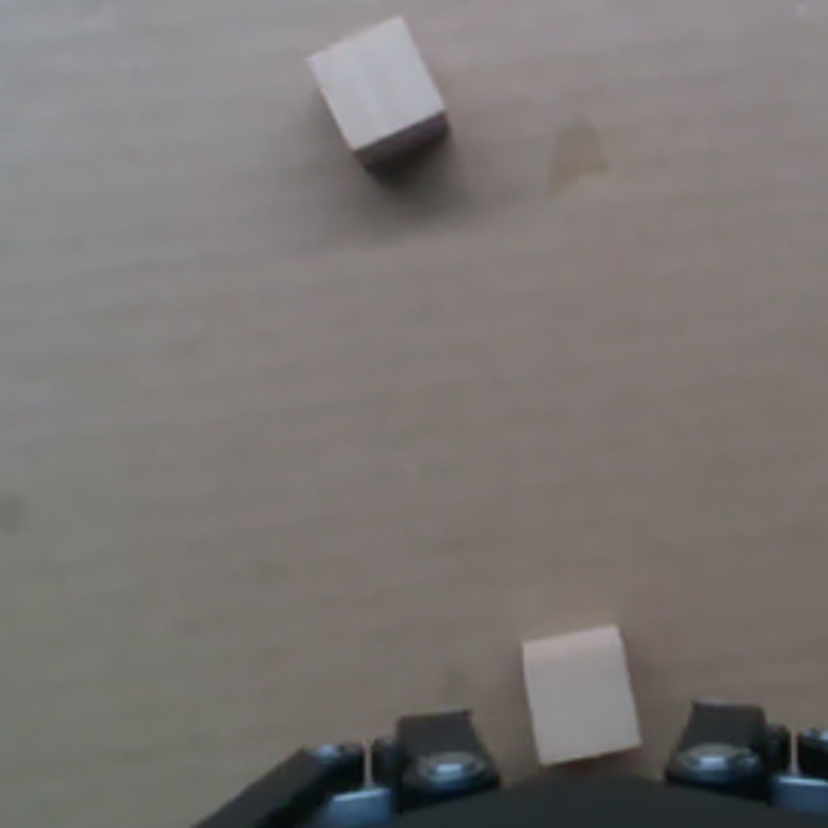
How far is the block at [579, 698] to the cardboard at [187, 427]?
A. 17 cm B. 9 cm
=> B. 9 cm
What would you say the width of the block at [579, 698] is?
A. 3 cm B. 5 cm C. 2 cm D. 8 cm
=> C. 2 cm
From where this photo was taken, how far away is the cardboard at [187, 427]?
A. 27 cm B. 104 cm C. 53 cm D. 14 cm
=> A. 27 cm
What's the camera depth reading for the block at [579, 698]?
A. 26 cm B. 47 cm C. 84 cm D. 153 cm
=> A. 26 cm
